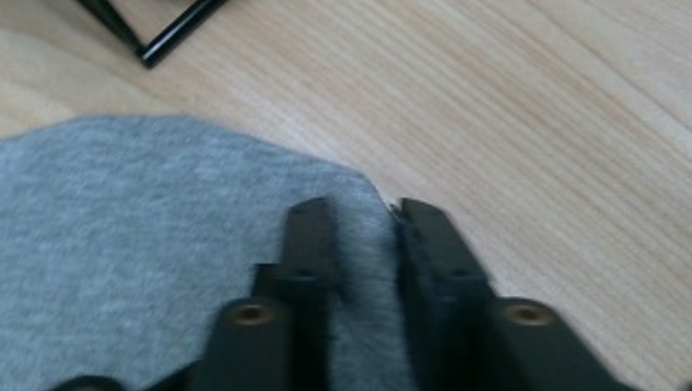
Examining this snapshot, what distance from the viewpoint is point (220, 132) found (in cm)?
10.0

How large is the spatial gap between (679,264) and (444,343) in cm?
7.9

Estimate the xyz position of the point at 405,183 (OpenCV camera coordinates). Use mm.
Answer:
(14, -3, 120)

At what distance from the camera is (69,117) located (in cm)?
12.2

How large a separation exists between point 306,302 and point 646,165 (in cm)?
9.9

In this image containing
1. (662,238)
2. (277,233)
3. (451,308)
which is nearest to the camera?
(451,308)

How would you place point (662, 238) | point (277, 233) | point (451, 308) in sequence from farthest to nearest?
point (662, 238)
point (277, 233)
point (451, 308)

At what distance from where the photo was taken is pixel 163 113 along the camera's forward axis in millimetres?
123

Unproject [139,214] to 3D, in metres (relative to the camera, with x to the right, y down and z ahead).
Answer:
(-0.049, 0.004, 0.109)

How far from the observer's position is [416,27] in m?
0.132

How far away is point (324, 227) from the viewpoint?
8.4 cm

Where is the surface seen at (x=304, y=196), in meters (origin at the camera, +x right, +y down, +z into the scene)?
(-0.008, 0.000, 0.095)

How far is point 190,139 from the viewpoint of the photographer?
102 mm

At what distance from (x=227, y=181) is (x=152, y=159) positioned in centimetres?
2.8

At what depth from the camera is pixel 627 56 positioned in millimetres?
131

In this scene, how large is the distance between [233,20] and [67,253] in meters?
0.074

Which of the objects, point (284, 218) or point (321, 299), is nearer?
point (321, 299)

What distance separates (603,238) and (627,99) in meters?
0.038

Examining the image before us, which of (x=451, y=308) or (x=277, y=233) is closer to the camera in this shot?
(x=451, y=308)

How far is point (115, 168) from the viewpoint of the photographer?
112 millimetres

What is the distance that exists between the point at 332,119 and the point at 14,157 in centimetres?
7.9

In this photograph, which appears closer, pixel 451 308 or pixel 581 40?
pixel 451 308

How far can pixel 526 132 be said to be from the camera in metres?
0.124
